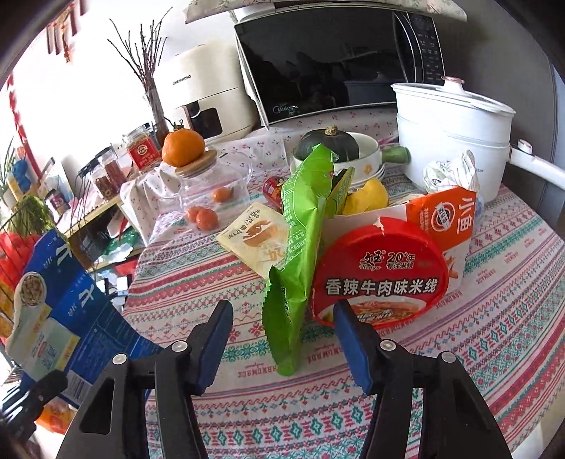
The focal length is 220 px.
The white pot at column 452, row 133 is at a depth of 19.8 cm.
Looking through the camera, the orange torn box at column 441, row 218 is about 12.8 cm away.
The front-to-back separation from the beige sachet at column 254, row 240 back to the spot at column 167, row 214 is 18.1 cm.
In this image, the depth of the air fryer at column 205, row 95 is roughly 39.9 cm.
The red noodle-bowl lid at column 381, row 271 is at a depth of 14.1 cm.
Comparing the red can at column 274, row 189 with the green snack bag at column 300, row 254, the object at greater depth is the red can.
